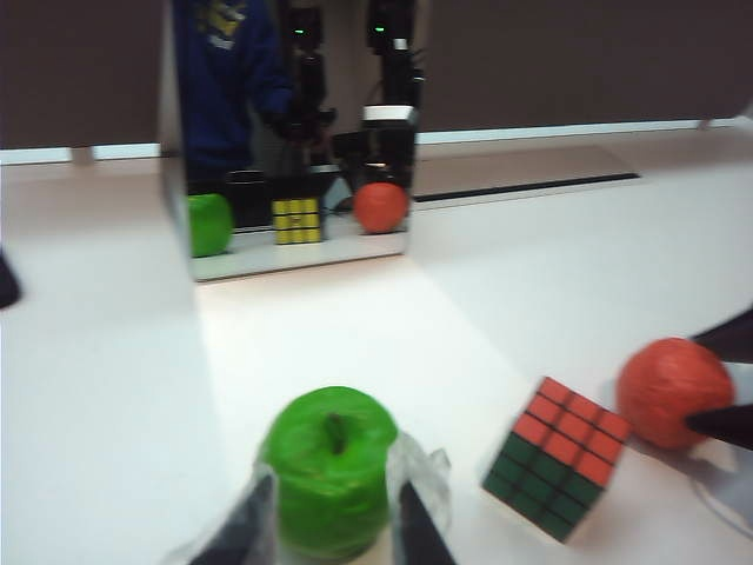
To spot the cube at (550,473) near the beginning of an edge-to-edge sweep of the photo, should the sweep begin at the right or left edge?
Right
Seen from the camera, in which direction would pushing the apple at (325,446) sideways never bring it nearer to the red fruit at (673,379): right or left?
Left
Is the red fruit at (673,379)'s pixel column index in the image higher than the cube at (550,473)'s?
Yes
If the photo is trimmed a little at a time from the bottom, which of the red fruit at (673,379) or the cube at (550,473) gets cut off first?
The cube
